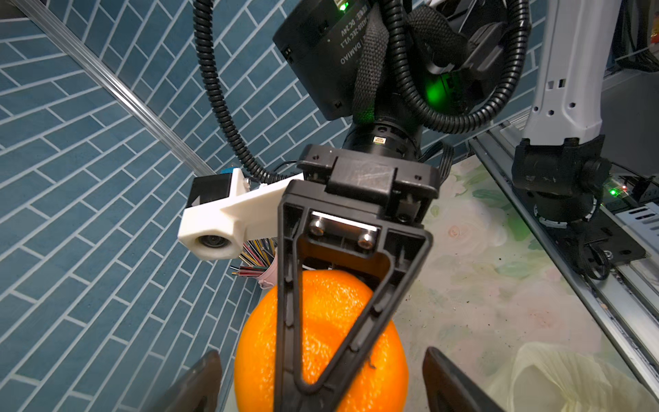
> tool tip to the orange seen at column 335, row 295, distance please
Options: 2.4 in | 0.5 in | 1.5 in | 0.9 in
0.9 in
